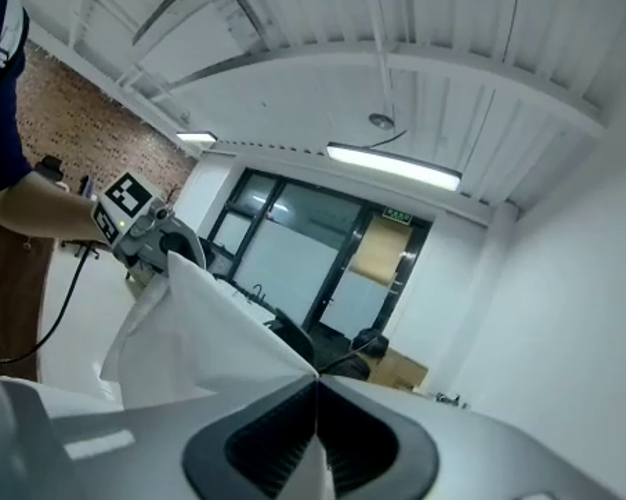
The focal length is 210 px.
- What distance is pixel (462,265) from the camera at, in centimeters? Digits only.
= 197.2
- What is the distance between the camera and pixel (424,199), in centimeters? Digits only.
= 226.3
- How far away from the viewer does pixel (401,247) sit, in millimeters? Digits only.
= 2604
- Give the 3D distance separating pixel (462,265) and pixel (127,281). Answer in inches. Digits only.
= 173.4
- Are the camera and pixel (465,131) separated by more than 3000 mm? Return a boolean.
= False
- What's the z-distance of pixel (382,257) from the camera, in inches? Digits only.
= 104.7
